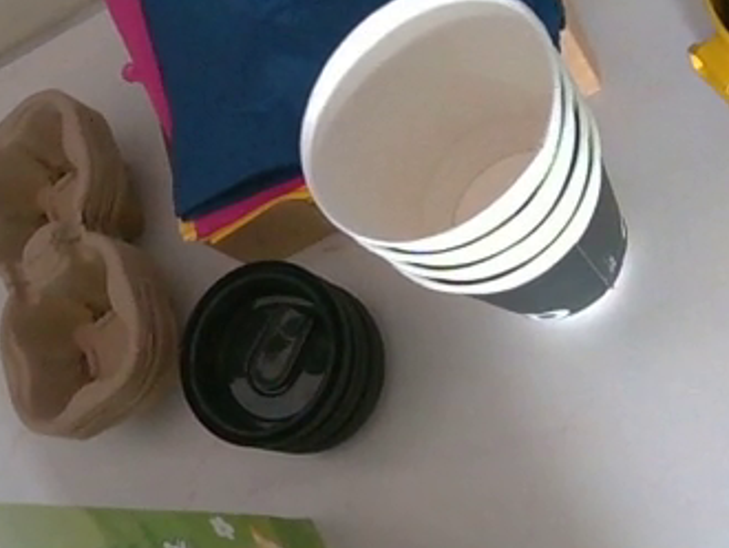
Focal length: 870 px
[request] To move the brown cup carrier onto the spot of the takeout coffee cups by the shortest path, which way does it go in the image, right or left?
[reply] right
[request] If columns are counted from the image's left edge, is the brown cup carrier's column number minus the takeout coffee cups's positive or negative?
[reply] negative
